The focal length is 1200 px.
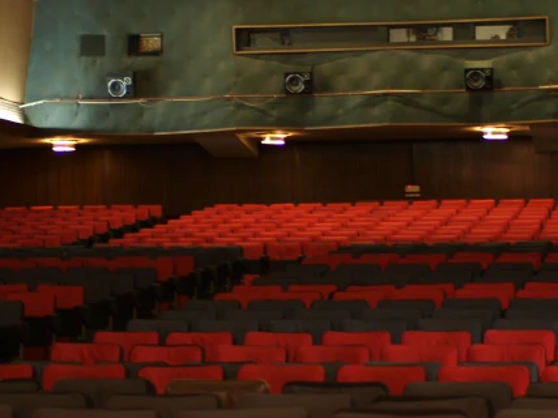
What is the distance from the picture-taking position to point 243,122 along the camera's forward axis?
22.6 m

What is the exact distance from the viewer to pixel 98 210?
23.4 meters

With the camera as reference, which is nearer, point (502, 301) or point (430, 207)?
point (502, 301)

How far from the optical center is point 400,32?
22.4 metres

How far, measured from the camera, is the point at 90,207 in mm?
24303

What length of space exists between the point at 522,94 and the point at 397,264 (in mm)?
9093

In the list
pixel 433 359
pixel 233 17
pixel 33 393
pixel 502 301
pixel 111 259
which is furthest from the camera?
pixel 233 17

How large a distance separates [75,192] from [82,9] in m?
4.31

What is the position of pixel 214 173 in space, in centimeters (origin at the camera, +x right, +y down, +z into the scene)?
(-134, -76, 2541)

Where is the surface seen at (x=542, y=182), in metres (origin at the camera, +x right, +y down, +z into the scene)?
(5.36, -0.54, 24.19)

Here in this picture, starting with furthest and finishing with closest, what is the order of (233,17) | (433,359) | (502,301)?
(233,17) → (502,301) → (433,359)

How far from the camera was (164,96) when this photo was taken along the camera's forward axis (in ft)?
75.3

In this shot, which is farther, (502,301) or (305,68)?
(305,68)

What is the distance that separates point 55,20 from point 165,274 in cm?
1129

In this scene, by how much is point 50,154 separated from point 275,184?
16.2ft

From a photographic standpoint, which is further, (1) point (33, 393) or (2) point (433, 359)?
(2) point (433, 359)

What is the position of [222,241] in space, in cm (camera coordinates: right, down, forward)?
(-83, 47, 1796)

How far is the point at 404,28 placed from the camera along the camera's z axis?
22.4 metres

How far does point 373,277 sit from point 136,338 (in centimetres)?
417

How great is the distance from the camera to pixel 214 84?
74.6 feet

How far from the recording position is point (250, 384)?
260 inches

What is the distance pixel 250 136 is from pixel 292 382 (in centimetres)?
1751

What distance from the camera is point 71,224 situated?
21.2m
